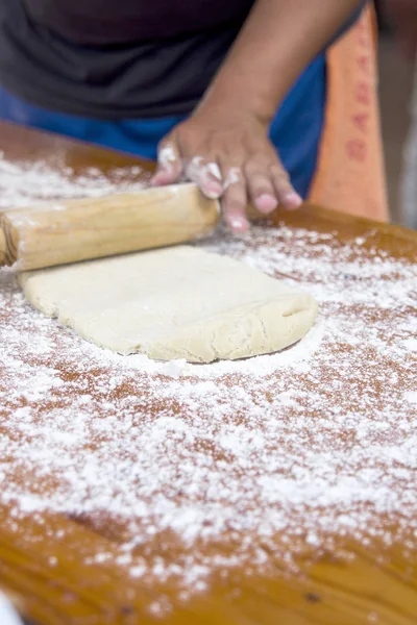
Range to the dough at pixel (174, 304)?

1.032 m.

